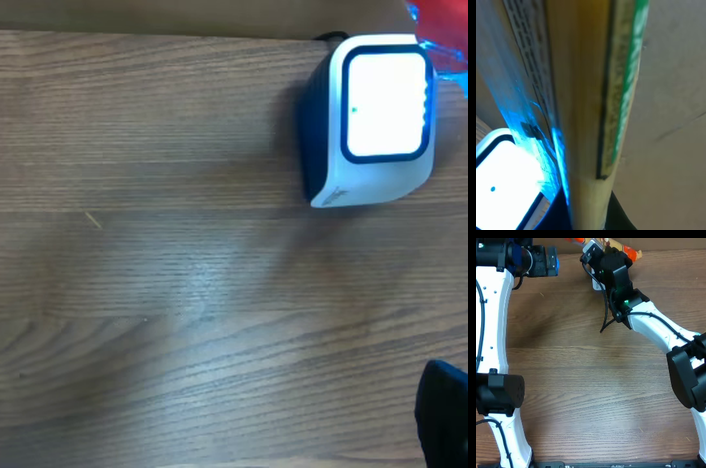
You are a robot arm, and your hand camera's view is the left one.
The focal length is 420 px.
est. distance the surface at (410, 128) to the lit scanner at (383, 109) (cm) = 3
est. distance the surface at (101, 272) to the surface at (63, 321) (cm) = 5
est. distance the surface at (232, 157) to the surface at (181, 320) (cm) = 15
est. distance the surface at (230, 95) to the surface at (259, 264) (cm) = 16
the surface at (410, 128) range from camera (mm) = 341
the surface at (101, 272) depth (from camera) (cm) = 34
